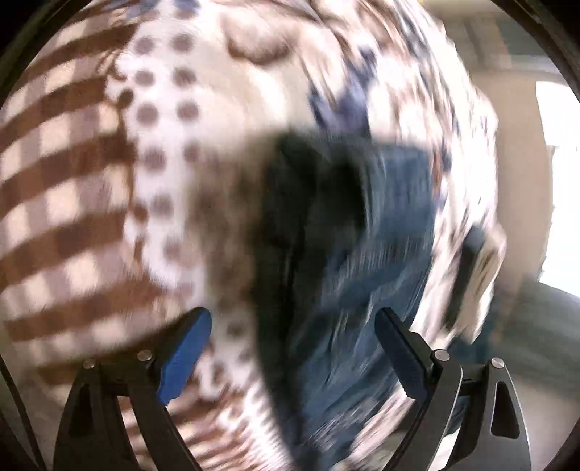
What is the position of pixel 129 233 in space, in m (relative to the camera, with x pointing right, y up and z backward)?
(-0.075, 0.006, -0.083)

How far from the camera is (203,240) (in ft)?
0.347

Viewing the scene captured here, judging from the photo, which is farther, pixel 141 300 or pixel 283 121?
pixel 283 121

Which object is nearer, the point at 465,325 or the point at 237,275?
the point at 237,275

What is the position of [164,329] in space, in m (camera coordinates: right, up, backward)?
(-0.069, -0.045, -0.101)

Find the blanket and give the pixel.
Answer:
(73,180)

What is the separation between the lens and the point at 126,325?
8.7cm

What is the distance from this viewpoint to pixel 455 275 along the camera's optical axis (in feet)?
1.410

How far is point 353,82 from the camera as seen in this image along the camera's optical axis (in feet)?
0.470

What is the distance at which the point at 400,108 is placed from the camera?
18.8 centimetres

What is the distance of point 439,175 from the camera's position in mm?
268

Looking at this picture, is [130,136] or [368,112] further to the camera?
[368,112]

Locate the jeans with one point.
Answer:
[381, 253]

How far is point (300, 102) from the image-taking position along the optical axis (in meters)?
0.119

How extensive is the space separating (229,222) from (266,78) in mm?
90

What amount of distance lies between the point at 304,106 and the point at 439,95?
0.334 m

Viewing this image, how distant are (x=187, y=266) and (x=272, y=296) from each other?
5.7 centimetres

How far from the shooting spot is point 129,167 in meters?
0.077

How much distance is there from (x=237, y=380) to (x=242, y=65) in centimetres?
20.1
